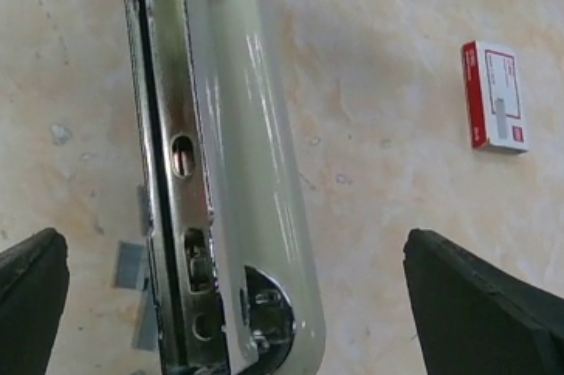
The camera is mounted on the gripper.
How long is it, the red-and-white box?
A) 134 mm
B) 69 mm
C) 35 mm
D) 18 mm
B) 69 mm
